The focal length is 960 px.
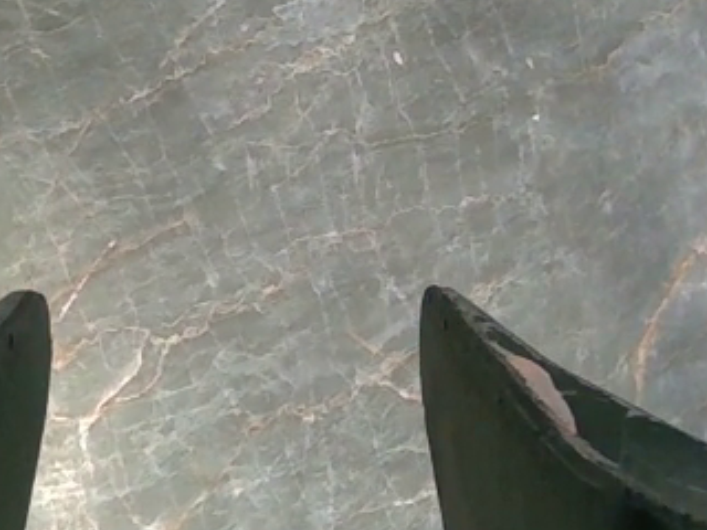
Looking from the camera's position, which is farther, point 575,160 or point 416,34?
point 575,160

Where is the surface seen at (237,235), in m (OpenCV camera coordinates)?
(-0.044, -0.011, 0.355)

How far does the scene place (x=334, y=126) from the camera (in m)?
0.375

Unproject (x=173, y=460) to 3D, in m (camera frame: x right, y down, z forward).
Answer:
(-0.066, 0.071, 0.348)

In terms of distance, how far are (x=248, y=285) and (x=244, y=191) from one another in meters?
0.036

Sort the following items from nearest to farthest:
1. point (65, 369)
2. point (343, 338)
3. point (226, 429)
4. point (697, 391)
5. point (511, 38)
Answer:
1. point (65, 369)
2. point (226, 429)
3. point (343, 338)
4. point (511, 38)
5. point (697, 391)

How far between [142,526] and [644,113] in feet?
0.995

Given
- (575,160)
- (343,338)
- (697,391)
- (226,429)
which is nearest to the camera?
(226,429)

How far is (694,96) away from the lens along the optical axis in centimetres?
49.6

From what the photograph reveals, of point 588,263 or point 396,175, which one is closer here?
point 396,175

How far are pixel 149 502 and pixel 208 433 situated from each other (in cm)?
3.2

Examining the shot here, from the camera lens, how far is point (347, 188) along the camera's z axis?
381 millimetres

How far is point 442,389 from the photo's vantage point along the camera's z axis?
0.443 feet

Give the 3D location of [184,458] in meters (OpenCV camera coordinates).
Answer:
(-0.063, 0.071, 0.350)

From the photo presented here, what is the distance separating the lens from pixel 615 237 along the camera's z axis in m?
0.471

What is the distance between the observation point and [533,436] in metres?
0.095

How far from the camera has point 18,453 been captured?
0.411 ft

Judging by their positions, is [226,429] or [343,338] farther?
[343,338]

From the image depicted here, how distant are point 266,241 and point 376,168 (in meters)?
0.058

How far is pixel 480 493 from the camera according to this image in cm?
11.6

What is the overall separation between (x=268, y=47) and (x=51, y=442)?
0.535ft

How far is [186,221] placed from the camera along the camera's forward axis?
0.342 metres

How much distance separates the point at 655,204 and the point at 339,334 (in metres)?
0.191
